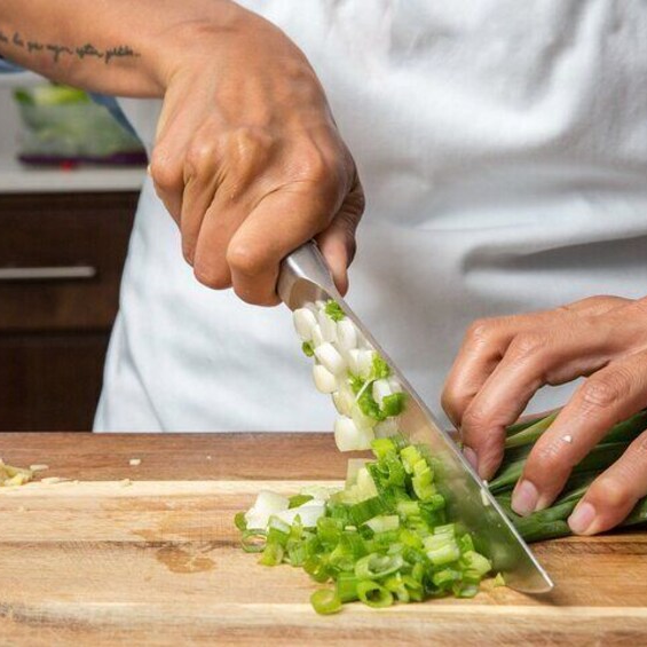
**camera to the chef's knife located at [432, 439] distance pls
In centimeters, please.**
about 98.7 centimeters

